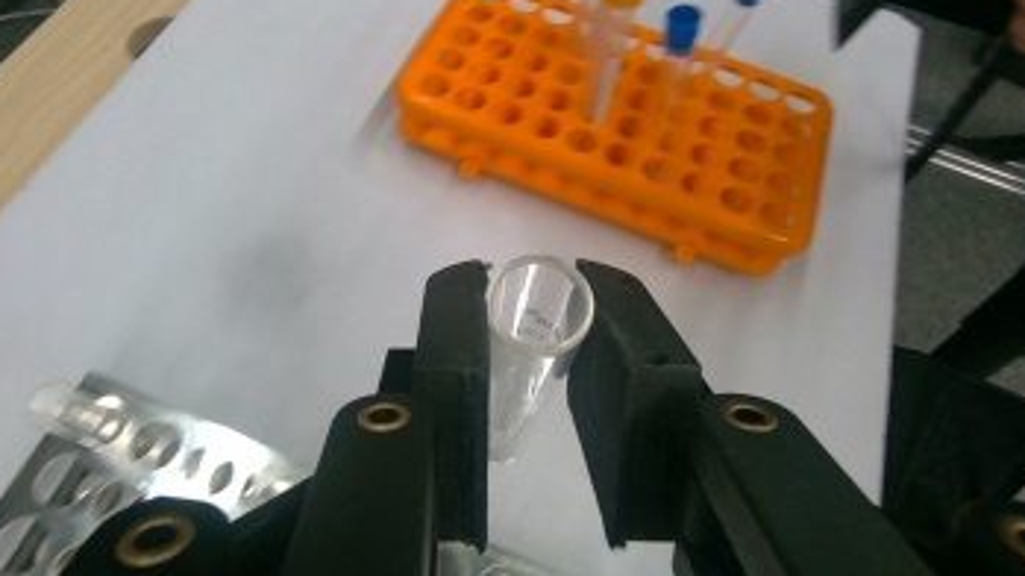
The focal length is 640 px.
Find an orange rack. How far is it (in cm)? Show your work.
Pixel: (697, 166)
Endpoints: (418, 53), (817, 200)
Size in pixels = √((817 - 418)² + (200 - 53)²) = 425 px
True size ≈ 24.0 cm
Depth = focal length × true size / size in pixels = 640 × 24.0 / 425 = 36.1 cm
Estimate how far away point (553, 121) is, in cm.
35.9
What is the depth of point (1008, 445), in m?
0.44
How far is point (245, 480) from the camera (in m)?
0.24
